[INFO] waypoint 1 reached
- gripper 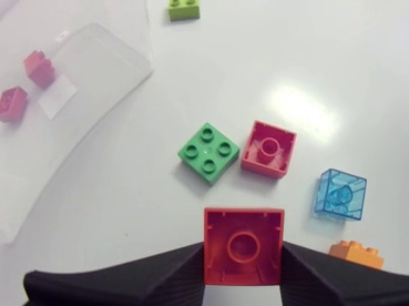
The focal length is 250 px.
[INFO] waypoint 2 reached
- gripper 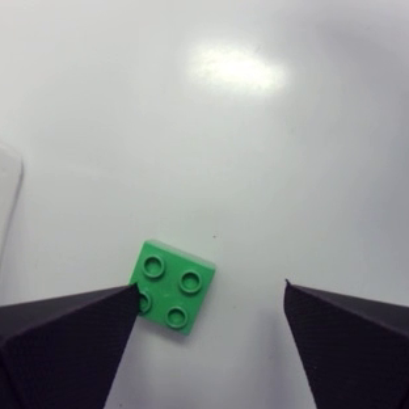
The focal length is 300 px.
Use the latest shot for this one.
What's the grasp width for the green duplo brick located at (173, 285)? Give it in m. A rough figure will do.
0.03 m
